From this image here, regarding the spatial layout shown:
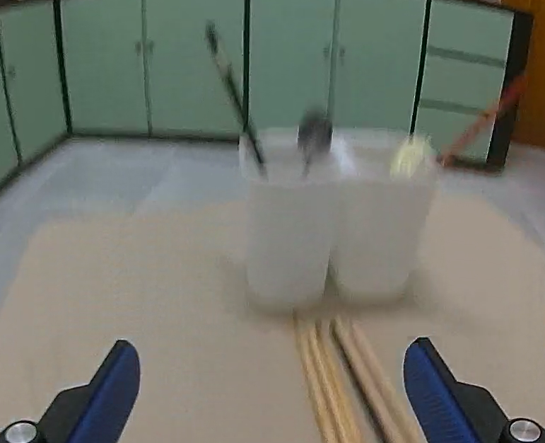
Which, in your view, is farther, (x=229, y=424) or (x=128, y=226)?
(x=128, y=226)

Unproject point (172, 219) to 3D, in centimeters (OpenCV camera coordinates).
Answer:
(-11.0, -0.2, 46.5)

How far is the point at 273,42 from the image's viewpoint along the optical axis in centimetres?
167.5

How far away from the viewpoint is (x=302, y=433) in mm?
256

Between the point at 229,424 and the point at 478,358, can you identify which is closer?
the point at 229,424

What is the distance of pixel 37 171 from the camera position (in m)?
1.722

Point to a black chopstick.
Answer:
(233, 98)

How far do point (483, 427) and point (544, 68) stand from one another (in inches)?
99.39

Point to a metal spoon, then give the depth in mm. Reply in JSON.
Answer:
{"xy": [314, 141], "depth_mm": 336}

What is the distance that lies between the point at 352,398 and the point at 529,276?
0.254 metres

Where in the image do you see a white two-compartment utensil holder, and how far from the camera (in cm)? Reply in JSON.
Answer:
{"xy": [332, 219], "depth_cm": 31.5}

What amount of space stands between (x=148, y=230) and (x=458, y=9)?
1582 millimetres

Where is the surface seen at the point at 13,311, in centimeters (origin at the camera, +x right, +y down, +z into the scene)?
(-23.2, 8.0, 33.0)

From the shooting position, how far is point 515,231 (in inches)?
18.58

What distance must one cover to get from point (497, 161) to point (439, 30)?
65.0cm

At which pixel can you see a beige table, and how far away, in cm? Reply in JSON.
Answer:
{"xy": [166, 385], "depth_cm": 28.4}

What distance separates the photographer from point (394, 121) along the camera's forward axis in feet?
5.771

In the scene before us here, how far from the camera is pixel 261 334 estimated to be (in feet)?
1.086

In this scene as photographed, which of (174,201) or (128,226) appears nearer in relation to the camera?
(128,226)

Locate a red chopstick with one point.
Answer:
[484,119]

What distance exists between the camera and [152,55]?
69.78 inches

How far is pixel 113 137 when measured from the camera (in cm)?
204.5
